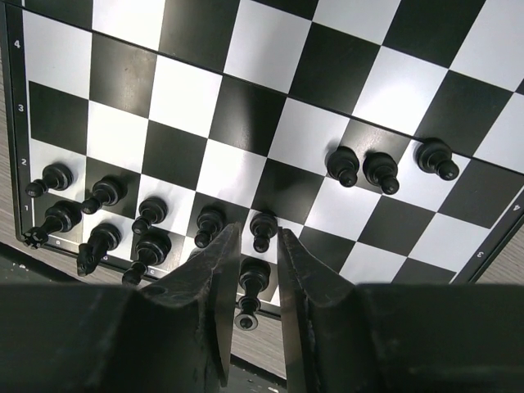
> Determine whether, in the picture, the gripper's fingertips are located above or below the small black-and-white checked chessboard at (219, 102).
below
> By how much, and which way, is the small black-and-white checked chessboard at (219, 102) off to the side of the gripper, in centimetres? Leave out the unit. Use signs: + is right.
-1.9
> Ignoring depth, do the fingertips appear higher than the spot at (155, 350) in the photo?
yes
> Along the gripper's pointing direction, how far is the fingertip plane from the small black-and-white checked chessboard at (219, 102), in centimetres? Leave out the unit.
5.0
